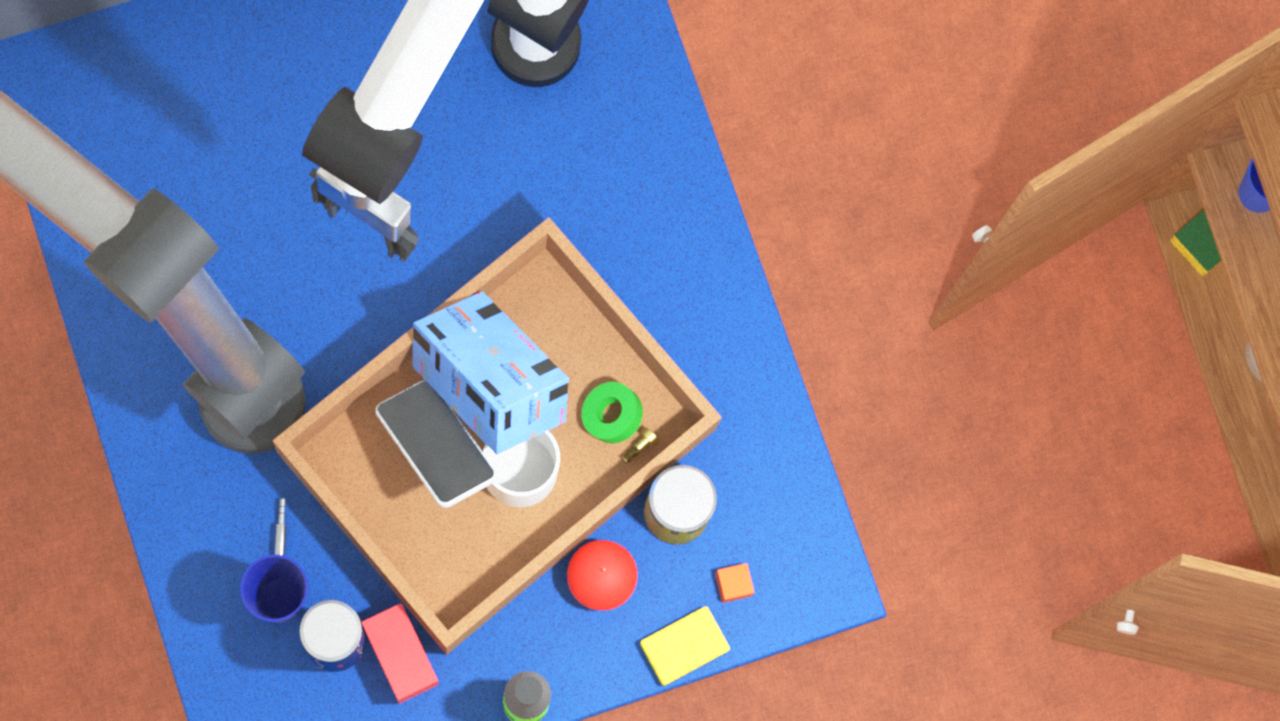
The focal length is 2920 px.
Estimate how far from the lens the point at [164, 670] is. Roughly 4.05 m from the viewpoint.
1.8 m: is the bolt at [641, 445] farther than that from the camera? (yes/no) yes
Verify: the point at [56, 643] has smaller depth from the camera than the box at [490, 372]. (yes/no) no
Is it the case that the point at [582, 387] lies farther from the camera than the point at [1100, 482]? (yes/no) no
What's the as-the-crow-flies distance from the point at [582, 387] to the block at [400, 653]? Roughly 0.37 m.
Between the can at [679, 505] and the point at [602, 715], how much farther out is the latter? Roughly 0.87 m.
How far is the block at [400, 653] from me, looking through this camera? Roughly 3.22 m.
